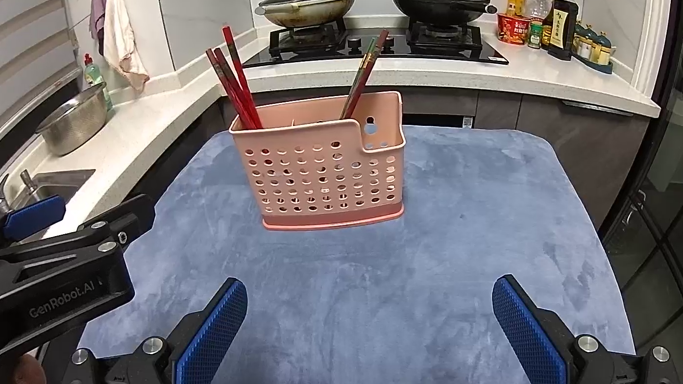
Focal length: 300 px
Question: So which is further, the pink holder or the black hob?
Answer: the black hob

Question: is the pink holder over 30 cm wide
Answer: no

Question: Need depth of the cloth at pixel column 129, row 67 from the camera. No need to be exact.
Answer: 60 cm

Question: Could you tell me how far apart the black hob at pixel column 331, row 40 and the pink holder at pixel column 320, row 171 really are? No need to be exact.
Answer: 72 cm

